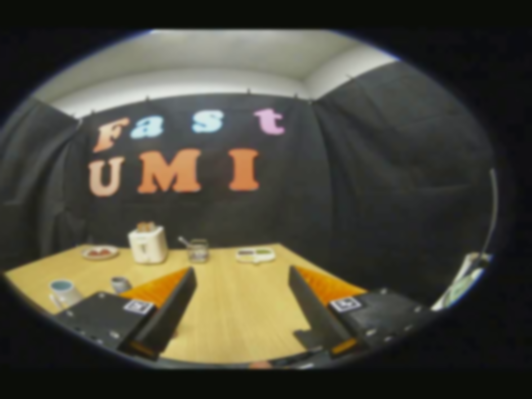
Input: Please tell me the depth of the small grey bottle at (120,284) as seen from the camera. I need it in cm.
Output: I'd say 14.3 centimeters.
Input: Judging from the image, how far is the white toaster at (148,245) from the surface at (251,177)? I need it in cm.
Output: About 68.1 centimeters, straight-line.
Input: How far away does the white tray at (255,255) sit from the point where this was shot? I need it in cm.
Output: It's roughly 76.8 centimeters from the lens.
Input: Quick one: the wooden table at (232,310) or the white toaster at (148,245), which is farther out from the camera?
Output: That's the white toaster.
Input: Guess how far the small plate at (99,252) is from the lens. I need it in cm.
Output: About 59.0 centimeters.
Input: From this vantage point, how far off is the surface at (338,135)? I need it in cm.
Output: Close to 104.1 centimeters.
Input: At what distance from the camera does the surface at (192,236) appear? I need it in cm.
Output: Maybe 91.2 centimeters.
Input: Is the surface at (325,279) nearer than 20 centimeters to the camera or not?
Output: yes
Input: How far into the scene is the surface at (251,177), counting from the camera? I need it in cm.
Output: Depth: 100.9 centimeters.
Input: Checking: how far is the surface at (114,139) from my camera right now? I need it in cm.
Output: Roughly 79.5 centimeters.
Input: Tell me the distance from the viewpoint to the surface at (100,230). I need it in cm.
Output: Around 75.2 centimeters.
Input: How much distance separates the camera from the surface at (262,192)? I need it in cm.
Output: That's 101.5 centimeters.
